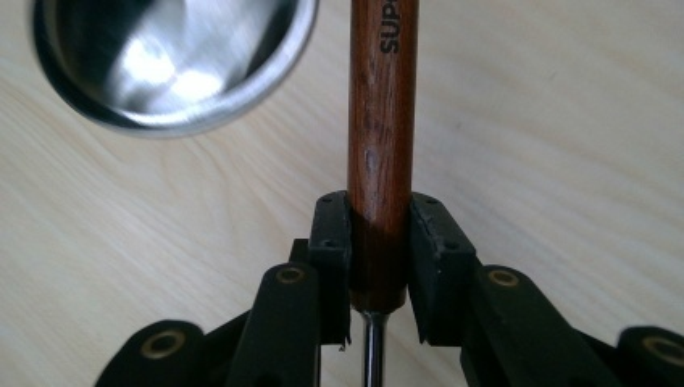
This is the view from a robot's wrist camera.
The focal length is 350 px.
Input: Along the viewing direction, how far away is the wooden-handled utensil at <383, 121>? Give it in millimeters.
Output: 83 millimeters
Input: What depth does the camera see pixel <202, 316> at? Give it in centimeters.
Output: 15.2 centimeters
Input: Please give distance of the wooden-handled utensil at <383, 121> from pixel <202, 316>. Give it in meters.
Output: 0.122 meters
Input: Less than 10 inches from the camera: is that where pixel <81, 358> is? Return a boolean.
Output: True
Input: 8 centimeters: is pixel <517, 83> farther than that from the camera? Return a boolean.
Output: True
